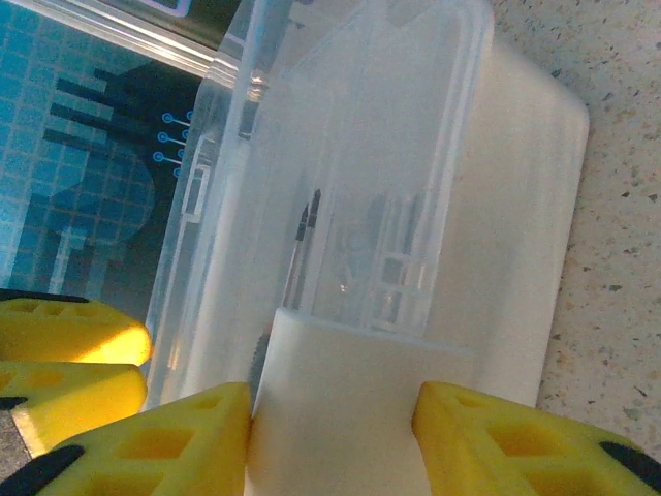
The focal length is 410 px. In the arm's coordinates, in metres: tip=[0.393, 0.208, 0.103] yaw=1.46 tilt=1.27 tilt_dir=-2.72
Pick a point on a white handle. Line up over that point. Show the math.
White handle: at (356, 398)
Going straight down, the gripper lands at: (338, 402)
Gap right in the picture ~ 0.011 m
Gap up in the picture ~ -0.001 m
Picture right, in the arm's axes = (cos(yaw), sin(yaw)) = (cos(1.46), sin(1.46)) = (0.111, 0.994)
Picture up, in the arm's axes = (-sin(yaw), cos(yaw)) = (-0.994, 0.111)
Move = gap right * picture right + gap up * picture up = 0.011 * (0.111, 0.994) + (-0.001) * (-0.994, 0.111) = (0.002, 0.011) m
Target = tip + move = (0.393, 0.208) + (0.002, 0.011) = (0.395, 0.219) m
Length of the move = sqrt(0.002**2 + 0.011**2) = 0.011 m
Already lined up (within 0.02 m)? 0.011 < 0.02, so yes
